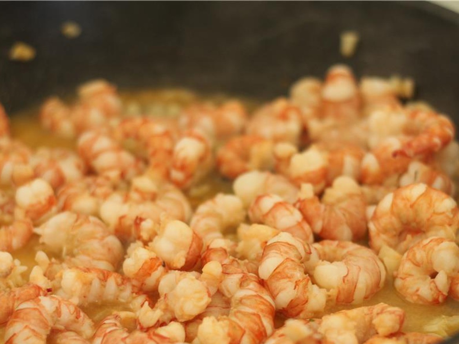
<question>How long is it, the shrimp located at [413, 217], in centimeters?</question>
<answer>4.2 cm</answer>
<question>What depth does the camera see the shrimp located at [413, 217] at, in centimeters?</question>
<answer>49.9 cm</answer>
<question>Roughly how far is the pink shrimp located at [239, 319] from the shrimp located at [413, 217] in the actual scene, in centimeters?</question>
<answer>10.5 cm</answer>
